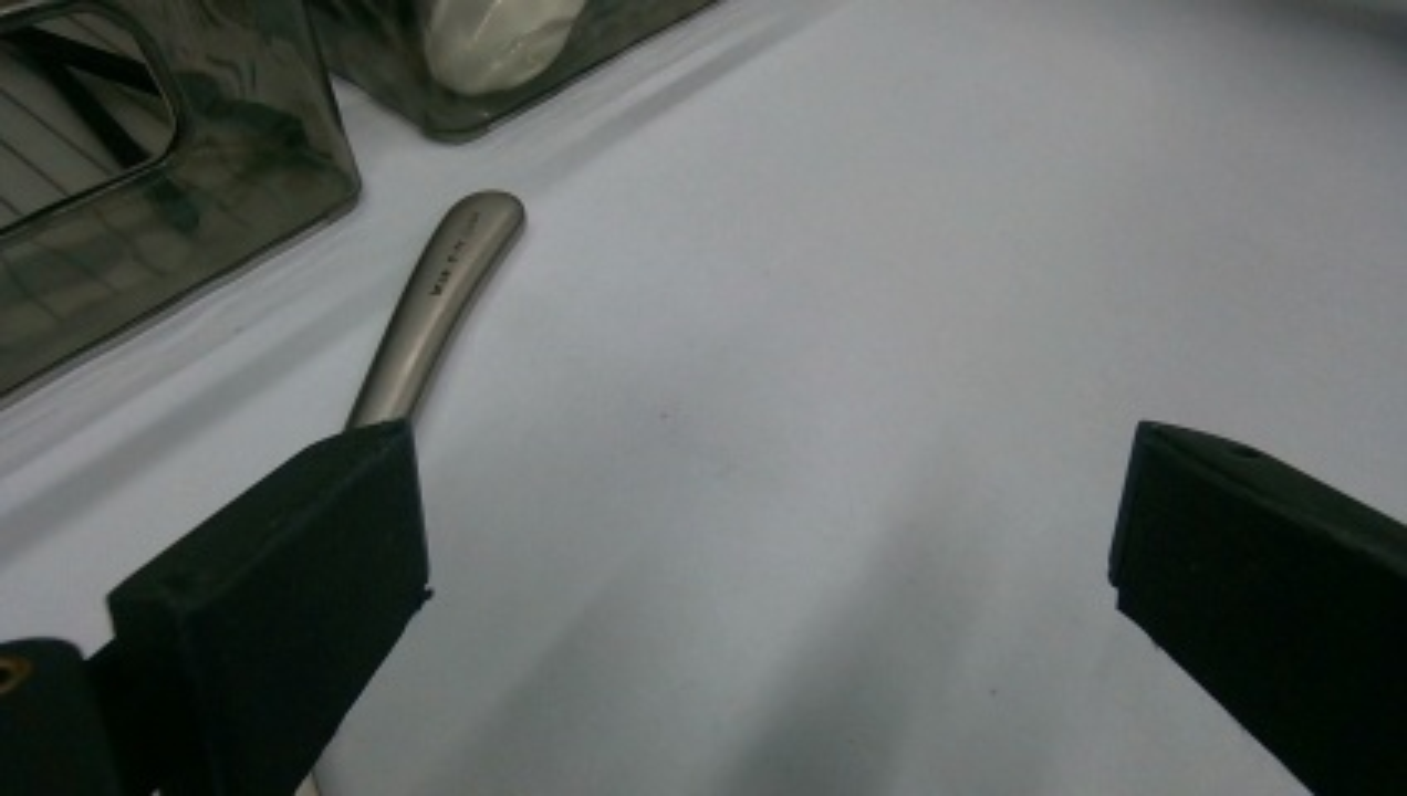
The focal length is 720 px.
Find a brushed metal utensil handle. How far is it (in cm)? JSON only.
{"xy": [436, 306], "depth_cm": 15.8}
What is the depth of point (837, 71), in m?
0.245
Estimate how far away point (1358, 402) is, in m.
0.178
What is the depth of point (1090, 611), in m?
0.138
